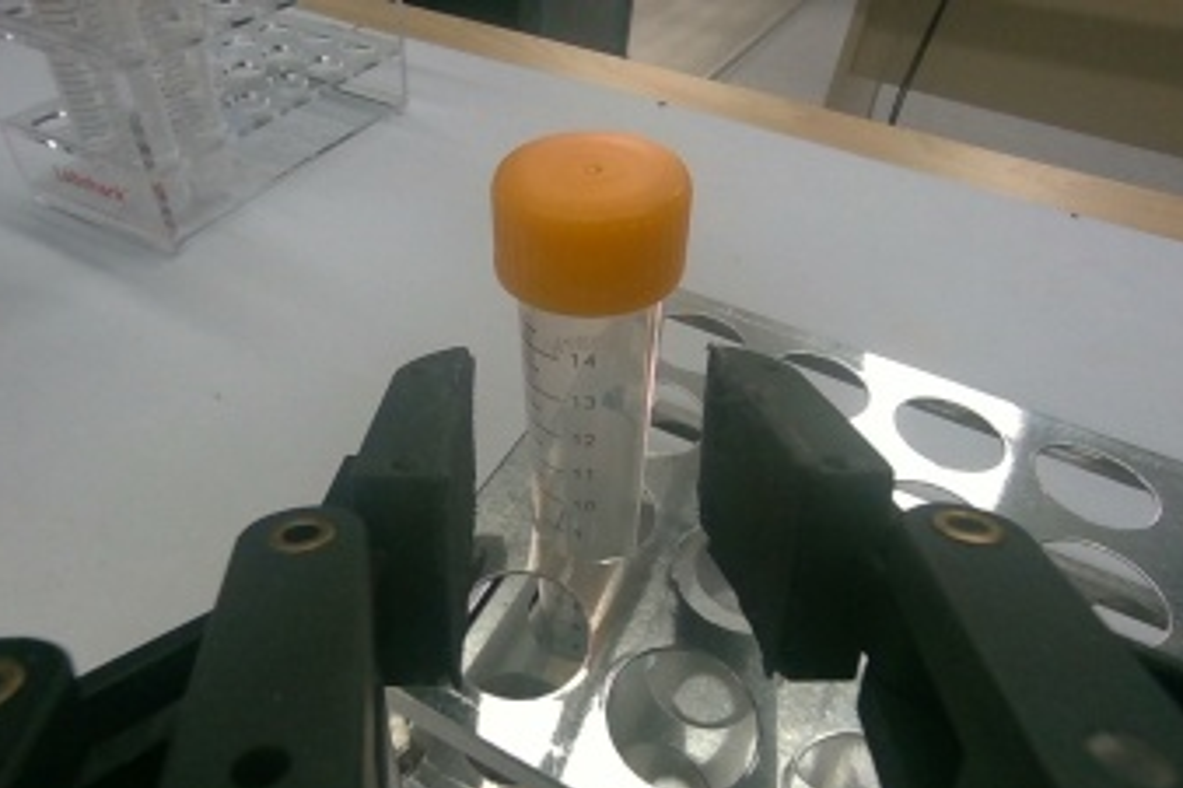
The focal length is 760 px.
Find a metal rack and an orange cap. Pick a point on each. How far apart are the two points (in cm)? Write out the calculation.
Metal rack: at (1023, 474), depth ≈ 12.5 cm
Orange cap: at (589, 229), depth ≈ 7.3 cm
Difference across the image ≈ 8.0 cm
Depth difference = 12.5 − 7.3 = 5.2 cm
Distance = √(difference across the image² + depth difference²) = √(8.0² + 5.2²) = 9.5 cm
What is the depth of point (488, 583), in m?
0.103
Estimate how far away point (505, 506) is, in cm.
11.3
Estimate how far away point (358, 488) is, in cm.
7.6
